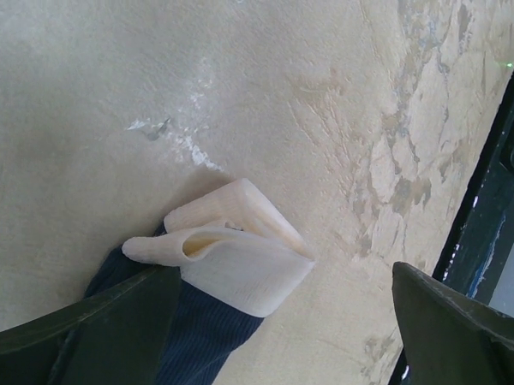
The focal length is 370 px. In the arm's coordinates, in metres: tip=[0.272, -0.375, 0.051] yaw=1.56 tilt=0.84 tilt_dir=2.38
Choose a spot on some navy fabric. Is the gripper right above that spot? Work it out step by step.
Navy fabric: at (212, 327)
Going straight down, the gripper lands at: (268, 259)
Gap right in the picture ≈ -0.023 m
Gap up in the picture ≈ -0.030 m
Picture right, in the arm's axes = (cos(yaw), sin(yaw)) = (cos(1.56), sin(1.56)) = (0.011, 1.000)
Picture up, in the arm's axes = (-sin(yaw), cos(yaw)) = (-1.000, 0.011)
Move = gap right × picture right + gap up × picture up = -0.023 × (0.011, 1.000) + (-0.030) × (-1.000, 0.011) = (0.030, -0.023) m
Target = tip + move = (0.272, -0.375) + (0.030, -0.023) = (0.302, -0.398) m
Length of the move = √(0.030² + (-0.023)²) = 0.038 m
Lined up (within 0.02 m)? 0.038 ≥ 0.02, so no
